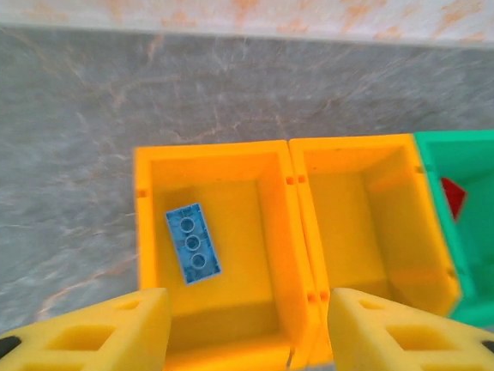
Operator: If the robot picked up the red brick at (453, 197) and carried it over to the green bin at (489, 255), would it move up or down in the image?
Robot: down
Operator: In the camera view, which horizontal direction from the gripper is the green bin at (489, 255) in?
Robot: right
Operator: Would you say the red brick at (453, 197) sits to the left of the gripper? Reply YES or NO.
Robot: NO
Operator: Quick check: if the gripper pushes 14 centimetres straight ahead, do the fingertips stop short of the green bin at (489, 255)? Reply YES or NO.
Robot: YES
